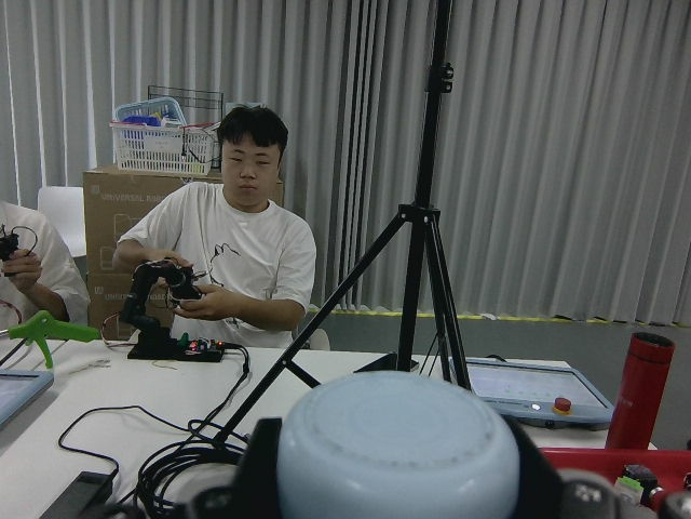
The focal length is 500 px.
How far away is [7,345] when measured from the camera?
106.5cm

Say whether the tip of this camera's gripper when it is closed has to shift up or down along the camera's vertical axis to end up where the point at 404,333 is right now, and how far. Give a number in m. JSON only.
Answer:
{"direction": "down", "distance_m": 0.055}

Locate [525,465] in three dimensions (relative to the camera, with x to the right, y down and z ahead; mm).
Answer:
(47, 55, 134)

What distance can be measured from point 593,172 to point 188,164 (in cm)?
271.9

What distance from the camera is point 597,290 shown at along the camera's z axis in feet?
12.24

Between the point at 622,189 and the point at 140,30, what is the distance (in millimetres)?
3368

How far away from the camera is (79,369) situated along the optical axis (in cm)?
101.9

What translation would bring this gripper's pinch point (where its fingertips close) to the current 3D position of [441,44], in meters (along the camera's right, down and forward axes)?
(0.112, -0.341, 0.504)

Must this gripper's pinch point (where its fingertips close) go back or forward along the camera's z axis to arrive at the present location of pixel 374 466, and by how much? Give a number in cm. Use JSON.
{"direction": "back", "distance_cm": 5.7}

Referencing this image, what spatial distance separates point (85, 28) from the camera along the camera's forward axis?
3005 mm

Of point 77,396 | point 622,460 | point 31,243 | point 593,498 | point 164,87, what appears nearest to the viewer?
point 593,498

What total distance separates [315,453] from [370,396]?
2.7 cm

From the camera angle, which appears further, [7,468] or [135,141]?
[135,141]

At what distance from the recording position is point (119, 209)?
2394 mm

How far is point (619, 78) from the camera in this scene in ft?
11.20

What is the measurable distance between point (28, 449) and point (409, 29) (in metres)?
3.15

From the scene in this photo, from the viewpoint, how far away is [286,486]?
0.362 ft

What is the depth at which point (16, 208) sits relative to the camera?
145.4 centimetres

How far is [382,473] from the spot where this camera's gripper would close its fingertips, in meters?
0.06

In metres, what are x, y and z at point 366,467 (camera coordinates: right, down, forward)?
(0.004, 0.043, 0.103)

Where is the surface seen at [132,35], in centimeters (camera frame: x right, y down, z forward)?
(-130.4, -135.7, 303.1)

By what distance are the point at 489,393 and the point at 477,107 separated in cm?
275.7

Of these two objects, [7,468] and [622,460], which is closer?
[7,468]

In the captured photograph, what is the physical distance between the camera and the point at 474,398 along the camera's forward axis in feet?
0.44

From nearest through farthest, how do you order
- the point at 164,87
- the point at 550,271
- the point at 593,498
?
the point at 593,498 < the point at 164,87 < the point at 550,271

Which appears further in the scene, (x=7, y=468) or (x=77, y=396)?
(x=77, y=396)

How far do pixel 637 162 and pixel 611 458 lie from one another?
130.95 inches
